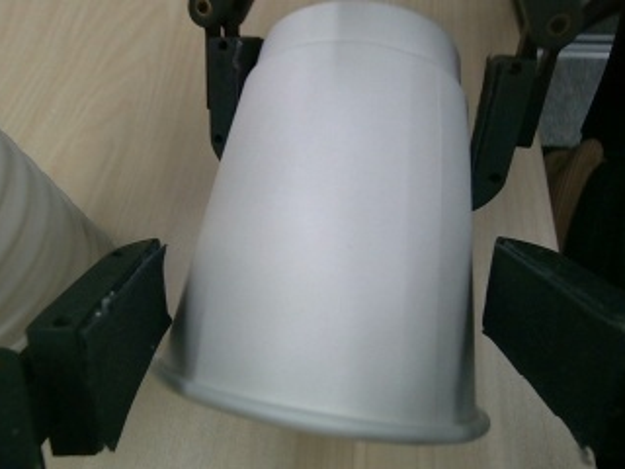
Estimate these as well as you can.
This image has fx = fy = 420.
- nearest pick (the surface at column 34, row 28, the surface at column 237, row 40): The surface at column 237, row 40.
